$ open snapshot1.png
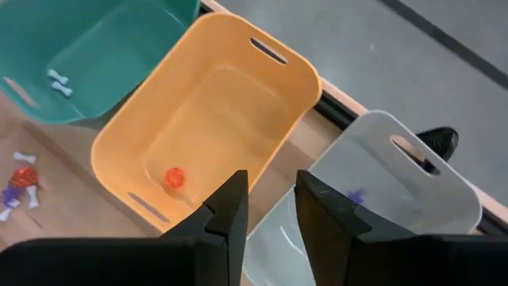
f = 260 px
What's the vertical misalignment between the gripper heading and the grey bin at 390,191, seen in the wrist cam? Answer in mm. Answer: down: 106 mm
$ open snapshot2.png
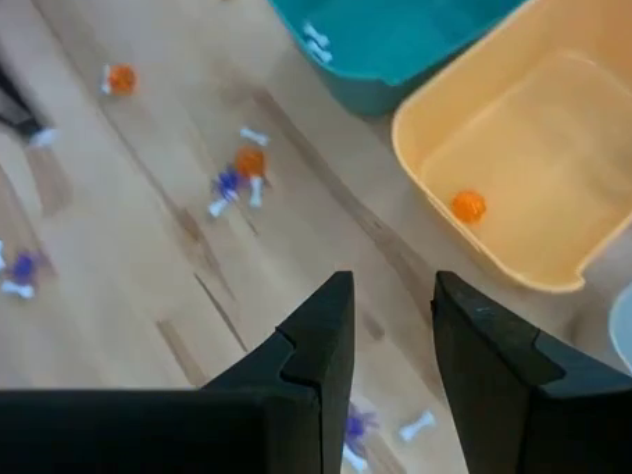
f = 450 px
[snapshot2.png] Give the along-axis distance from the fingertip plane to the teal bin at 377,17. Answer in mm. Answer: around 323 mm
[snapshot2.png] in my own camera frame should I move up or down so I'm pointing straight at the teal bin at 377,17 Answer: up
